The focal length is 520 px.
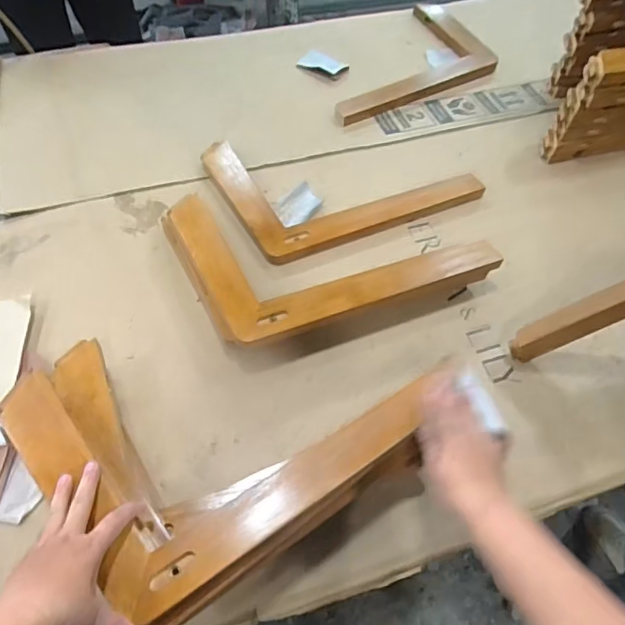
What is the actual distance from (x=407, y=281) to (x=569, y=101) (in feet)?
1.79

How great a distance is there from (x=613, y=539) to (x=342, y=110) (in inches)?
48.43

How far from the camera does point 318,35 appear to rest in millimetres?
1274

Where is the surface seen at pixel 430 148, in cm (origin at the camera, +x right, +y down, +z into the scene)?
(25.0, -34.8, 109.5)

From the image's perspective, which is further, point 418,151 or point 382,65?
point 382,65

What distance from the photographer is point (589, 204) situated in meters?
1.02

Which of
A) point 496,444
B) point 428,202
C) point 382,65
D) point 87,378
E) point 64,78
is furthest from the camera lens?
point 382,65

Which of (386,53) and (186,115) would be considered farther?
(386,53)

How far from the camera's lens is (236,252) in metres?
0.92

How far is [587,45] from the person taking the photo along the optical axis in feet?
3.67

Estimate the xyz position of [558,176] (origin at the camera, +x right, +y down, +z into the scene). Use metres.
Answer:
(0.507, -0.281, 1.068)

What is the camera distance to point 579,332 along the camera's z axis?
0.75 m

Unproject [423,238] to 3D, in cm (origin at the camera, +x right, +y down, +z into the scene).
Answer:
(20.6, -13.8, 96.1)

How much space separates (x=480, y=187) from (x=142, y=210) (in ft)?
2.11

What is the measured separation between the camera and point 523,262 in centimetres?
93.8

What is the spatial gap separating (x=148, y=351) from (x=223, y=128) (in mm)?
529

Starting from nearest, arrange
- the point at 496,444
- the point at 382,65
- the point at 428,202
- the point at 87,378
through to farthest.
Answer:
the point at 496,444
the point at 87,378
the point at 428,202
the point at 382,65

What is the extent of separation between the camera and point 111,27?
1.53m

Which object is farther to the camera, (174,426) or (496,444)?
(174,426)

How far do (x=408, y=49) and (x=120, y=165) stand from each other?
0.76m

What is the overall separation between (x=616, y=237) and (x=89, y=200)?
973 mm

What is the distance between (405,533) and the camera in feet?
2.19

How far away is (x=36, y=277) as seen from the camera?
2.786ft
